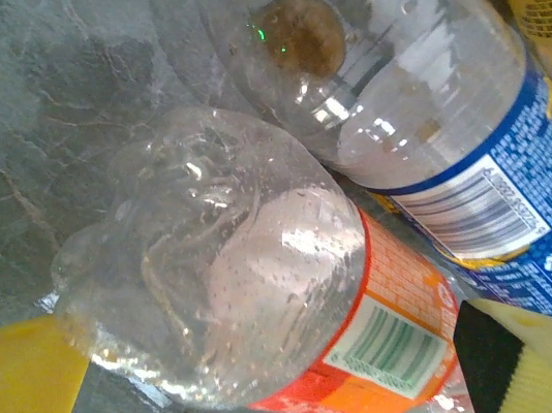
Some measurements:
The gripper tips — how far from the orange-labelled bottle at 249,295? About 16 mm
